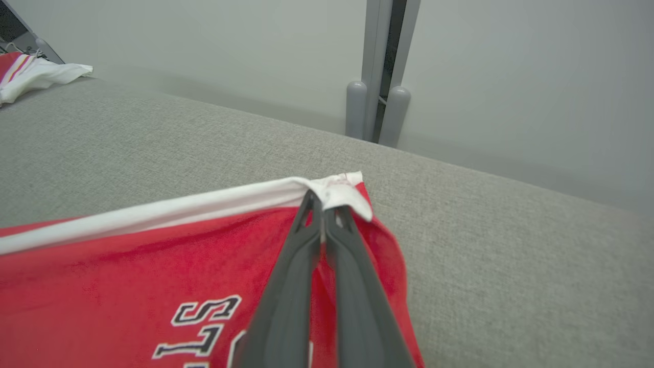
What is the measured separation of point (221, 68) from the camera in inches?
19.90

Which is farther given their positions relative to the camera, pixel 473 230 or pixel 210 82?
pixel 210 82

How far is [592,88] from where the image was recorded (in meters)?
0.323

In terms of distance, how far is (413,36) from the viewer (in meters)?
0.356

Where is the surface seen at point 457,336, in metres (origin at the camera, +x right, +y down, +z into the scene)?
(0.070, 0.083, 0.131)

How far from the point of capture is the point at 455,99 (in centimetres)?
40.6

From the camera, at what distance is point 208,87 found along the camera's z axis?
0.559 meters

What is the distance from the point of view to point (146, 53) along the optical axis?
0.537m

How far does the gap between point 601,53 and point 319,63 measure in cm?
38.5

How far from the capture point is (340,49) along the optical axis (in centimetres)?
40.4

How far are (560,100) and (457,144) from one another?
0.527 feet

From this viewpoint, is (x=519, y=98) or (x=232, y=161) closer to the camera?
(x=232, y=161)

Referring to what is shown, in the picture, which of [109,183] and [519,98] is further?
[519,98]

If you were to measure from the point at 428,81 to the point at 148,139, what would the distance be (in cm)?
39.0

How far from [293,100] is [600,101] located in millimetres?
491

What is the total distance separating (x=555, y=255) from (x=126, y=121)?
381 mm

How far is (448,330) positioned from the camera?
13.3 centimetres

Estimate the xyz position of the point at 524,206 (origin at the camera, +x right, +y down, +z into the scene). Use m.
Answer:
(0.150, 0.019, 0.185)

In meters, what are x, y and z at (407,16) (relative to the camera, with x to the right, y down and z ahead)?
(0.112, -0.227, 0.340)

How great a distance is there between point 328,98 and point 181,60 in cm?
32.6

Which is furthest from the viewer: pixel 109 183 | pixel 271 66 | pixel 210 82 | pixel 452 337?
pixel 210 82

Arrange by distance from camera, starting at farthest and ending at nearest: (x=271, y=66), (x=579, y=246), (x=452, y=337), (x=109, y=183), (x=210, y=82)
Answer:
(x=210, y=82) → (x=271, y=66) → (x=109, y=183) → (x=579, y=246) → (x=452, y=337)

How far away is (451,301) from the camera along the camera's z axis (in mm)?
142
